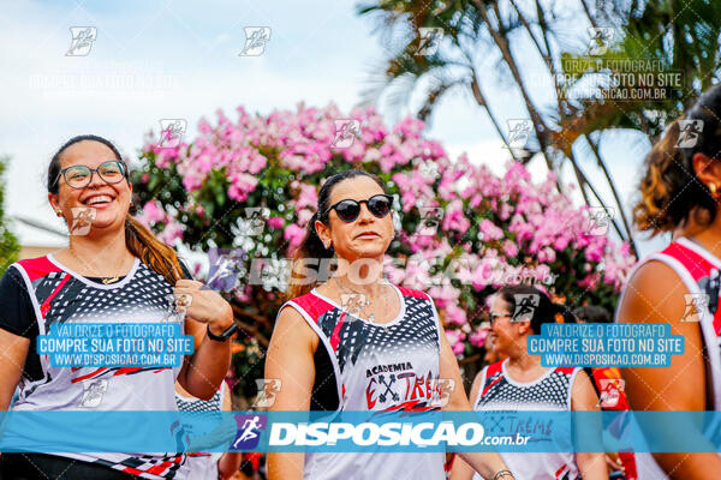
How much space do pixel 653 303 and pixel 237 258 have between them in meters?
3.37

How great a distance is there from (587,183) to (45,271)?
16.9ft

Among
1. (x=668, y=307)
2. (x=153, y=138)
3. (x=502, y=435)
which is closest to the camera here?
(x=668, y=307)

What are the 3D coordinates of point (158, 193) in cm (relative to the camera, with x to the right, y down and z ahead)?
(-130, -30, 468)

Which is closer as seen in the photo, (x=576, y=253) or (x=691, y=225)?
(x=691, y=225)

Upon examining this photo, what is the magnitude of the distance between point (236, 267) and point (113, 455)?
2310 millimetres

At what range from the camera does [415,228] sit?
185 inches

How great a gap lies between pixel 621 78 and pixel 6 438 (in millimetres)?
4831

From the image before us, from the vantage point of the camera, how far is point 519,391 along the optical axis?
371 cm

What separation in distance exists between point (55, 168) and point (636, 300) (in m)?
2.02

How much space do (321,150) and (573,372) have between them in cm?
205

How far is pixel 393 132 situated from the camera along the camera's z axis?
4.86 m

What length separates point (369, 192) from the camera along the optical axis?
8.65 ft

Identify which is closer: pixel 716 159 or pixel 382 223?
pixel 716 159

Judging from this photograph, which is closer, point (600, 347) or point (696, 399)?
point (696, 399)

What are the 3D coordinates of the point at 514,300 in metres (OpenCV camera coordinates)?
(0.84, 0.33, 3.96)

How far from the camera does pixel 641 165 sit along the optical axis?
186 cm

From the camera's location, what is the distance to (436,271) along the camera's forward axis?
462cm

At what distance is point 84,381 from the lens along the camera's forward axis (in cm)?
235

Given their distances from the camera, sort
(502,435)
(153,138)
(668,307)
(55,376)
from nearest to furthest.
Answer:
(668,307), (55,376), (502,435), (153,138)

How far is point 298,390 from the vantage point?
2270mm

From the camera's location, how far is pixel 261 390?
3.91 metres

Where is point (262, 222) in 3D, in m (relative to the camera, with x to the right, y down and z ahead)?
(-0.60, -0.11, 4.49)
